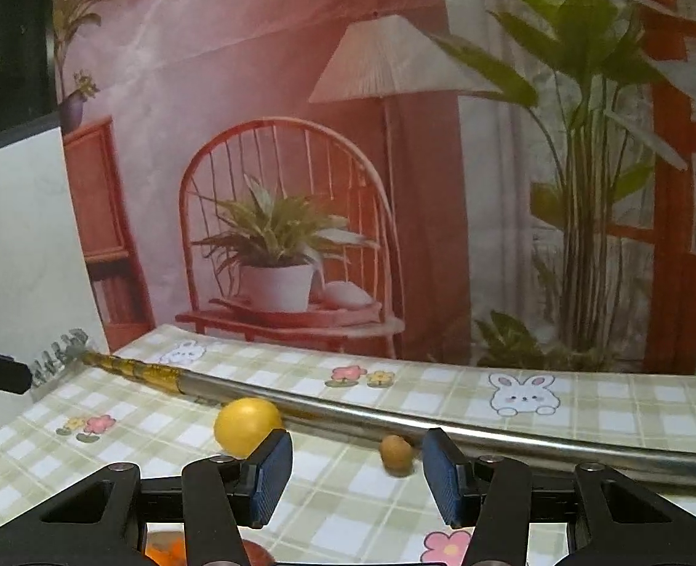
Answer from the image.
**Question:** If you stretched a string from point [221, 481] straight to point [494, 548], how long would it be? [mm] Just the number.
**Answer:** 54

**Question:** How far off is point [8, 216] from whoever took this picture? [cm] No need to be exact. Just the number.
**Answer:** 122

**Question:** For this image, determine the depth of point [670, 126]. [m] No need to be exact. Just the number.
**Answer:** 0.50

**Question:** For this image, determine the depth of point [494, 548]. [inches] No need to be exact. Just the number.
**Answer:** 2

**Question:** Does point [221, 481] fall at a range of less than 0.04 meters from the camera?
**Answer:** no

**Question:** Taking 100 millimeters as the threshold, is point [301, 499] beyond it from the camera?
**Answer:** yes

